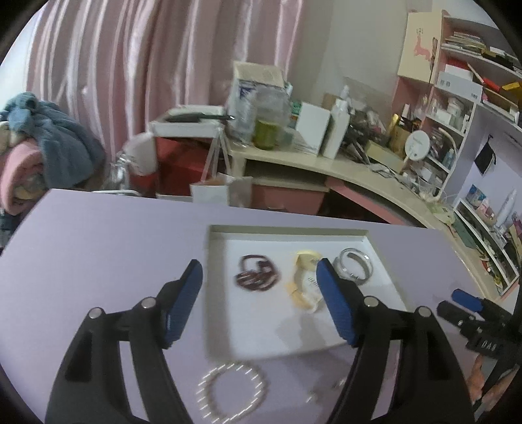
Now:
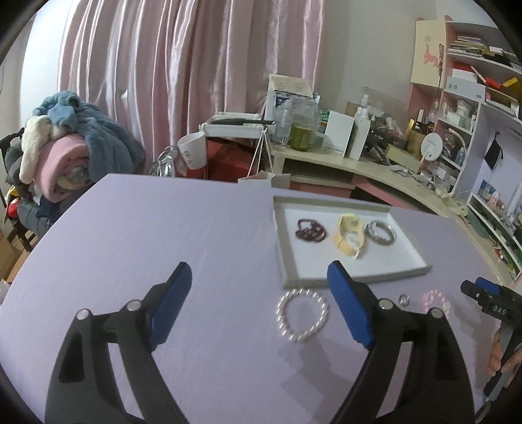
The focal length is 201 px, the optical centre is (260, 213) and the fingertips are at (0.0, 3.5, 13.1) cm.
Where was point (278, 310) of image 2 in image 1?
[200, 389]
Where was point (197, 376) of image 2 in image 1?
out of view
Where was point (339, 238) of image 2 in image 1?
[292, 289]
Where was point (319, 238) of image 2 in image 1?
[267, 285]
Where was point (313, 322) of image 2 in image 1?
[245, 404]
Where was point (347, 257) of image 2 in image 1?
[303, 311]
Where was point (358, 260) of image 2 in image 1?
[317, 314]
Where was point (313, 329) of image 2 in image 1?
[243, 413]
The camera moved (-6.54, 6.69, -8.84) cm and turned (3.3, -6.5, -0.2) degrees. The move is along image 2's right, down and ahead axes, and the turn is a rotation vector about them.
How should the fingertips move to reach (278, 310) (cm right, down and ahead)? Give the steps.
In image 1: (200, 389)
Lens distortion: too large to triangulate
Depth by eye ≈ 22.1 cm
Right of the camera ≈ 2.2 cm
Down from the camera ≈ 11.7 cm
From the fingertips = (right, down, depth) - fingertips = (2.2, 11.7, 22.1) - (0.0, 3.5, 13.1) = (2.2, 8.2, 9.0) cm
Would the fingertips close on that exact spot? no
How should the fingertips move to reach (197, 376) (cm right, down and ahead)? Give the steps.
In image 1: out of view, so can't triangulate
Depth by eye ≈ 14.3 cm
Right of the camera ≈ -6.3 cm
Down from the camera ≈ 16.3 cm
From the fingertips = (right, down, depth) - fingertips = (-6.3, 16.3, 14.3) - (0.0, 3.5, 13.1) = (-6.3, 12.8, 1.2) cm
Would the fingertips close on that exact spot? no
